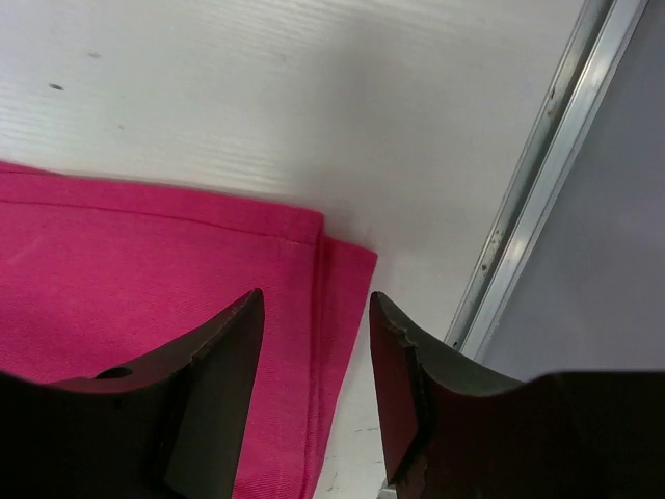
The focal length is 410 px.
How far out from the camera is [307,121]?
164 millimetres

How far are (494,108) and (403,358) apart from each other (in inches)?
4.64

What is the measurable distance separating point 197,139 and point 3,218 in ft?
0.34

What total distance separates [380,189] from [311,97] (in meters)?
0.05

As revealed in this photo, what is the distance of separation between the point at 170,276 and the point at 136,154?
0.06 m

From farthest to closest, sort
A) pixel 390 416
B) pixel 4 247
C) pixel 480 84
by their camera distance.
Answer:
pixel 4 247 → pixel 480 84 → pixel 390 416

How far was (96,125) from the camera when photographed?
168 millimetres

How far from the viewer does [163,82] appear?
15.9 cm

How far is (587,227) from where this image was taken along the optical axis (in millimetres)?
180

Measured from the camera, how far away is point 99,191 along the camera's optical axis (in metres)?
0.18

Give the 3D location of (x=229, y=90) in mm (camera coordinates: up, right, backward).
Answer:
(65, -41, -160)

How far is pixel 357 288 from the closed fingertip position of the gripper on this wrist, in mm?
49

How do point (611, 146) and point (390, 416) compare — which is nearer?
point (390, 416)

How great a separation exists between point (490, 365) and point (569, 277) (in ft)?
0.24

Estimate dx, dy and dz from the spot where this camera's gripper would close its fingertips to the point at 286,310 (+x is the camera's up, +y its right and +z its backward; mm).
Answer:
(-10, -16, -50)

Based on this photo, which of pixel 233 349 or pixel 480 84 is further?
pixel 480 84

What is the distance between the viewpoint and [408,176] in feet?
0.56

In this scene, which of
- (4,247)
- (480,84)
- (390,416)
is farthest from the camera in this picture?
(4,247)

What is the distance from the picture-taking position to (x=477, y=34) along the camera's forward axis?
5.80 inches

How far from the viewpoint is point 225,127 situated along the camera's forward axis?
0.17m

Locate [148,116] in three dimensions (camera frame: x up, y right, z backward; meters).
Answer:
(0.057, -0.076, -0.165)

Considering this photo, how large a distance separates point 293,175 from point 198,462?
0.12m

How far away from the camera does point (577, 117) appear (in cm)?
17.1

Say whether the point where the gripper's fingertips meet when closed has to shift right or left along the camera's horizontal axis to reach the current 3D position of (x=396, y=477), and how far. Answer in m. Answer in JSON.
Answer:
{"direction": "right", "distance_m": 0.020}

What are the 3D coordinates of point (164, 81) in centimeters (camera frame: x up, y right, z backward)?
(6.9, -6.6, -15.9)

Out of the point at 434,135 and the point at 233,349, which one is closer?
the point at 233,349

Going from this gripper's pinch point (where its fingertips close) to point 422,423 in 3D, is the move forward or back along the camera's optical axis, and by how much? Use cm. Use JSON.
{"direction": "back", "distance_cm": 8.5}
